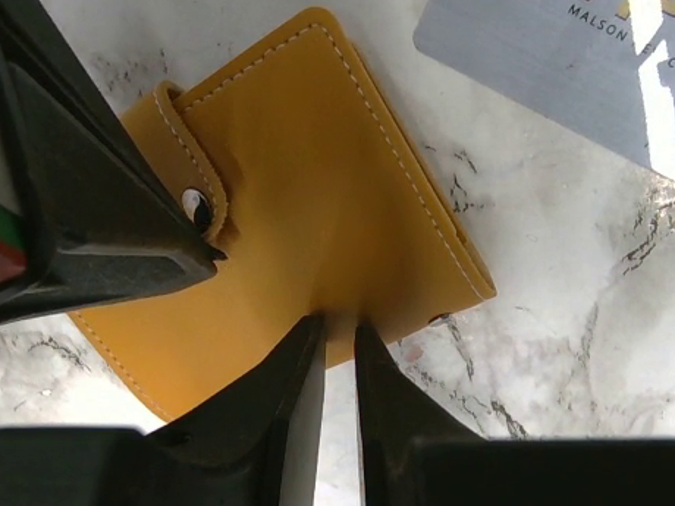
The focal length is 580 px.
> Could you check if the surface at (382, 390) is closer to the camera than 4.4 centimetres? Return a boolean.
false
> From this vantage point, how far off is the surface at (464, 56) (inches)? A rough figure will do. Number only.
5
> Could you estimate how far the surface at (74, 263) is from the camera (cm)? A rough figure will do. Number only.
10
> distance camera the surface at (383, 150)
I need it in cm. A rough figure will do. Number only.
13
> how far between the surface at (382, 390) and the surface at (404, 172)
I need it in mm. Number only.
54
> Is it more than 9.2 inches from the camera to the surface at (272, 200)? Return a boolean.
false
